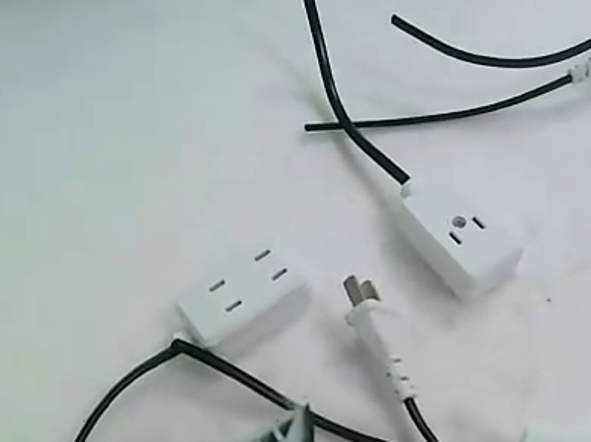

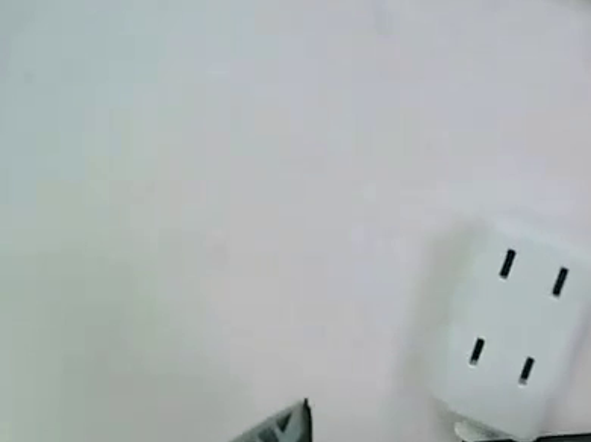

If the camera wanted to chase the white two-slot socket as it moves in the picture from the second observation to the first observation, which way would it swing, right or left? left
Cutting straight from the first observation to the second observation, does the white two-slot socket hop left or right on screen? right
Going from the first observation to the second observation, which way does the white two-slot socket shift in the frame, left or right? right
